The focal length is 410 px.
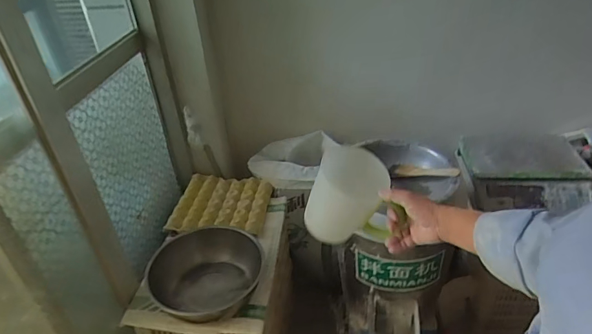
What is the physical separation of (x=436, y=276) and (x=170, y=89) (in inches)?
38.76

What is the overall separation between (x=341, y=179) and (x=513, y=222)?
278mm

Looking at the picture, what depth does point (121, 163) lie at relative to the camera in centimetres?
112.7

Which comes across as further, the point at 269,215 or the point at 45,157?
the point at 269,215

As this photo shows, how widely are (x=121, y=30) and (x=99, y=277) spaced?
2.369ft

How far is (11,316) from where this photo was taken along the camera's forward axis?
2.345 feet

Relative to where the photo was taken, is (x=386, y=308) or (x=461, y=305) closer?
(x=386, y=308)

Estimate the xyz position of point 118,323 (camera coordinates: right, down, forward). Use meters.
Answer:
(-0.441, 0.389, 1.026)

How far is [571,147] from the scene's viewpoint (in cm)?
132.7

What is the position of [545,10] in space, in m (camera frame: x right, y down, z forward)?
(0.745, -0.468, 1.232)

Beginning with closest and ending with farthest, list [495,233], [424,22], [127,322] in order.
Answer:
[495,233] < [127,322] < [424,22]

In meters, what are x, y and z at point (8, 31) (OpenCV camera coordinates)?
(-0.474, -0.223, 0.680)

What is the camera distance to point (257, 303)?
1.06 m

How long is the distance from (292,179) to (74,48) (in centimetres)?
90.8

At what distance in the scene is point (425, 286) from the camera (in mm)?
1088

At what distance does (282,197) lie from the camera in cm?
139.6

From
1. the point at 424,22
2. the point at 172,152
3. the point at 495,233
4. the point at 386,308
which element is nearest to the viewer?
the point at 495,233

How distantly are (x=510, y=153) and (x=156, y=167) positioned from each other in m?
1.11

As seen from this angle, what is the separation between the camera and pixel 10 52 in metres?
0.70

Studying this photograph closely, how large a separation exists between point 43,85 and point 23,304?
1.305 feet

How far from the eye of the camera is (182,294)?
105.1 centimetres

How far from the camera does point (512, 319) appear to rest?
1417 millimetres

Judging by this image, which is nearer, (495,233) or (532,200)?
(495,233)
